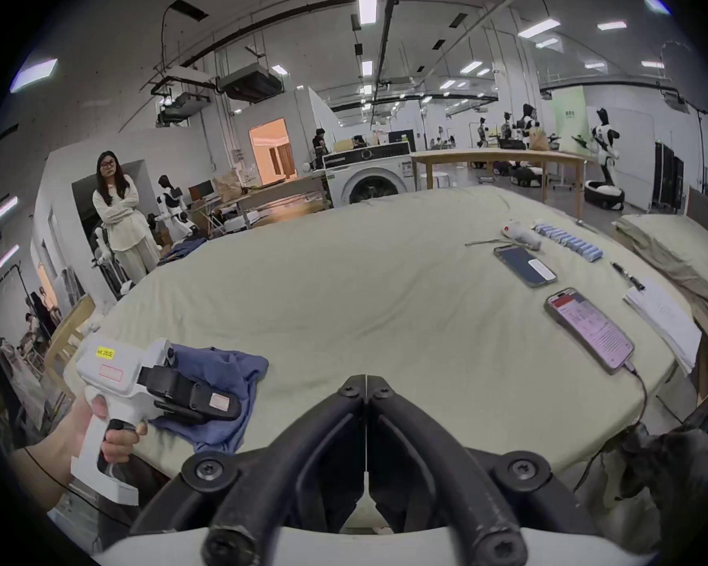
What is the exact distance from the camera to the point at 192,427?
0.201 m

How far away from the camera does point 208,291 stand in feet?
1.831

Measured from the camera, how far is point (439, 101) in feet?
17.981

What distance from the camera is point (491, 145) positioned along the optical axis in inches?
184.43

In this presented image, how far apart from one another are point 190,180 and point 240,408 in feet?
20.673

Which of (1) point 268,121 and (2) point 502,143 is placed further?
(1) point 268,121

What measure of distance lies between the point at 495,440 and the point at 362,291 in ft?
1.025

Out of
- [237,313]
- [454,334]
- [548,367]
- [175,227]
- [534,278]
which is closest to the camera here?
[548,367]

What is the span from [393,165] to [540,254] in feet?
3.955

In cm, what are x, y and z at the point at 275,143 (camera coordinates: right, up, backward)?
(-251.7, 436.4, -600.5)

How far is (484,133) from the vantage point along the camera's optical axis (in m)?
4.597

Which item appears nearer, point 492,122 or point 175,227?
point 175,227

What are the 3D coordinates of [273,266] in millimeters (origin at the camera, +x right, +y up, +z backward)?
(-223, 46, -602)

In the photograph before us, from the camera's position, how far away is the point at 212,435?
195mm

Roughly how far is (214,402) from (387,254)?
436 mm

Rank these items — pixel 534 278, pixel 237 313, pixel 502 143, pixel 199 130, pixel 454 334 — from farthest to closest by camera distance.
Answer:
pixel 199 130 → pixel 502 143 → pixel 237 313 → pixel 534 278 → pixel 454 334

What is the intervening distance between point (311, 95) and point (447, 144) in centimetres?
448.6

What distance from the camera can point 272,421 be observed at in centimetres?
22.6

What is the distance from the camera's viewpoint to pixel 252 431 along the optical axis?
216mm

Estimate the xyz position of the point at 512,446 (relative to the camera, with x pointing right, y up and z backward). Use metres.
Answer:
(0.147, -0.157, -0.142)

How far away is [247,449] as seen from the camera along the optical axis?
19.6 cm

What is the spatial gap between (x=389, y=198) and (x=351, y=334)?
874 millimetres
